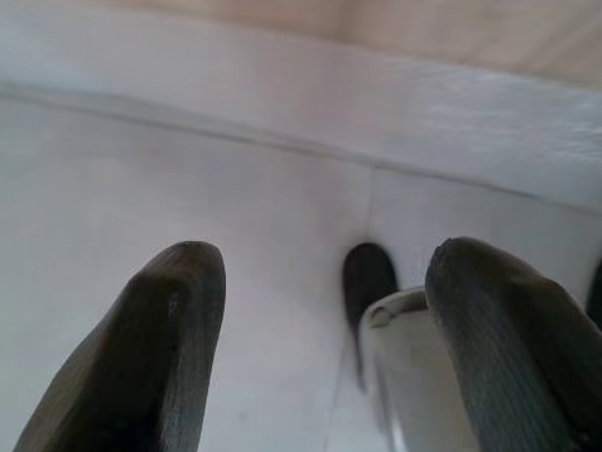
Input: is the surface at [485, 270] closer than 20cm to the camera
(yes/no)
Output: Yes.
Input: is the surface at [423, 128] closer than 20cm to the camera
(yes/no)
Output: No.
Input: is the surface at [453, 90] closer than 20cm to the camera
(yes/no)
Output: No.
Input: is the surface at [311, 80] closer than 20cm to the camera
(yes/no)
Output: No.
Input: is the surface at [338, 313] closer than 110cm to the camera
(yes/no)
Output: Yes.
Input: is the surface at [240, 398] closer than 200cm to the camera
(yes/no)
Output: Yes.
